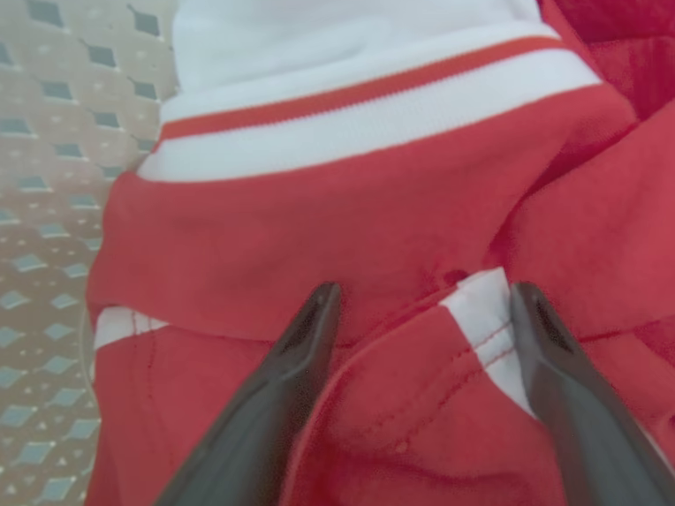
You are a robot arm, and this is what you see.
the spot at pixel column 5, row 430 depth (metres) = 0.131
the spot at pixel column 57, row 473 depth from viewpoint (metres) = 0.135
the spot at pixel column 42, row 447 distance from viewpoint (metres) = 0.137
